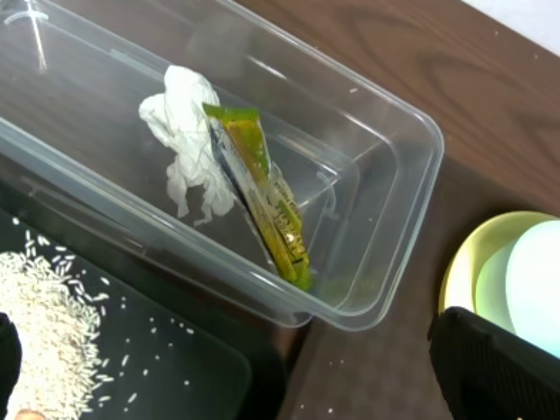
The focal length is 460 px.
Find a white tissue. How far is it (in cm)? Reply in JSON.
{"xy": [171, 113], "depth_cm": 31.1}
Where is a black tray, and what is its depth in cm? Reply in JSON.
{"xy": [223, 358], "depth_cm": 29.7}
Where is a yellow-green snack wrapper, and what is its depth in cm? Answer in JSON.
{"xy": [235, 128], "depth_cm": 31.1}
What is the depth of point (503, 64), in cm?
44.8
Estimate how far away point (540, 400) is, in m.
0.06
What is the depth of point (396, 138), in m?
0.28
